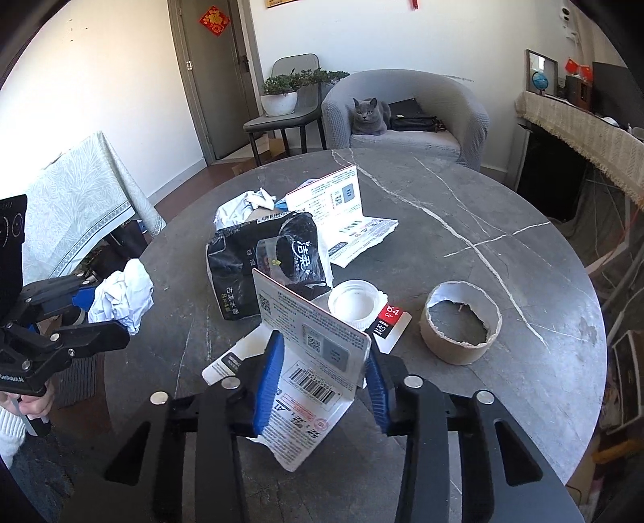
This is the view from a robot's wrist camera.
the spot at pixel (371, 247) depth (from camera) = 19.6 centimetres.
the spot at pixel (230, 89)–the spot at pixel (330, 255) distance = 280.1 centimetres.
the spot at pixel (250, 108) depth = 231.2 centimetres.
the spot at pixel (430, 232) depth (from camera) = 20.2 centimetres.
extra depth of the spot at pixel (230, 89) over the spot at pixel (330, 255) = 179.0 centimetres.
